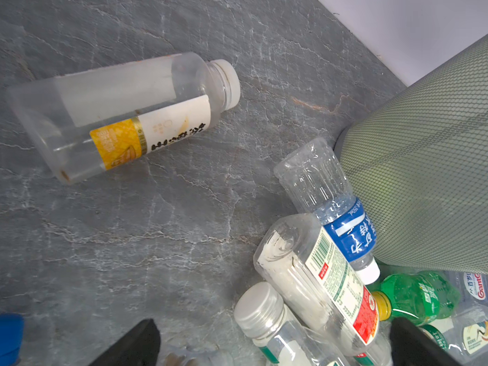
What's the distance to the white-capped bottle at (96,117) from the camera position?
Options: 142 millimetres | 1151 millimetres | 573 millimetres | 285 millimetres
142 millimetres
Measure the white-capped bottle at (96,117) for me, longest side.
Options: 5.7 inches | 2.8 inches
5.7 inches
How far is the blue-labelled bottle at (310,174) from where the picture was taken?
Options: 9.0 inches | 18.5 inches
9.0 inches
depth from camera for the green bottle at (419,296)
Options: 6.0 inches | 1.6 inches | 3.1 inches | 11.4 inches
11.4 inches
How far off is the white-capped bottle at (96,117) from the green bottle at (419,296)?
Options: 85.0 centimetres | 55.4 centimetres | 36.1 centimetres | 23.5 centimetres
36.1 centimetres
